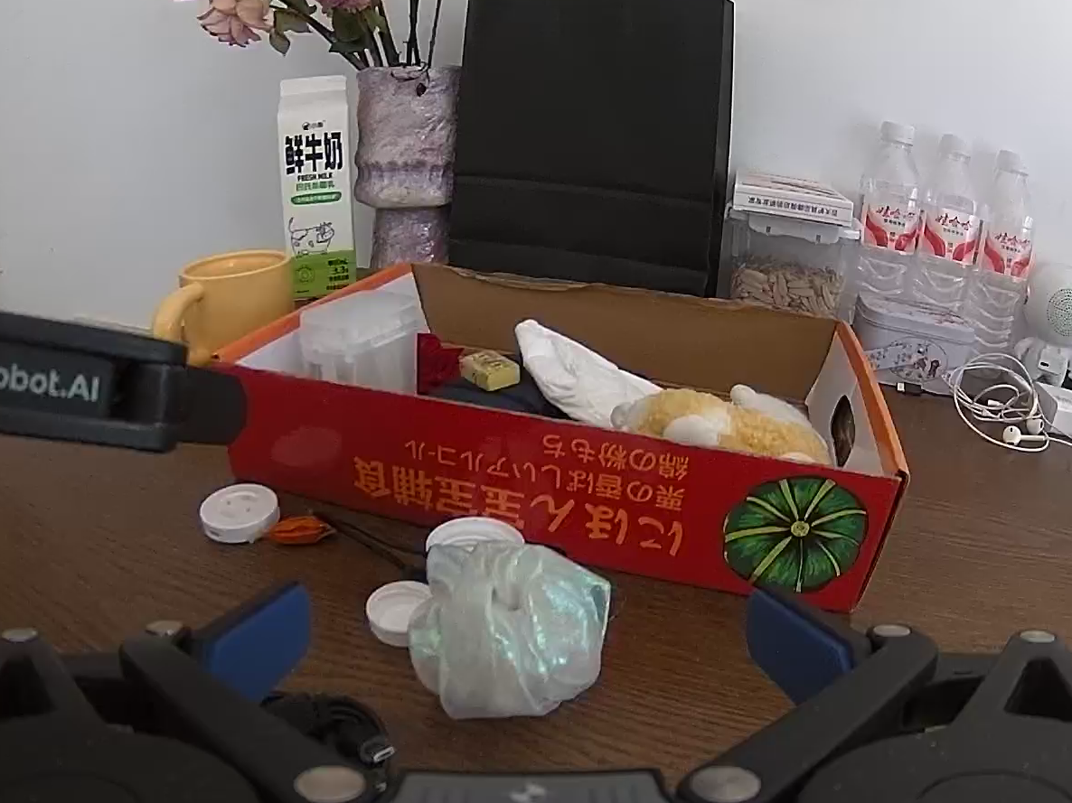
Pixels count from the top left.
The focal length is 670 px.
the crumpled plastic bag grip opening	6.3 cm
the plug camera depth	19.1 cm
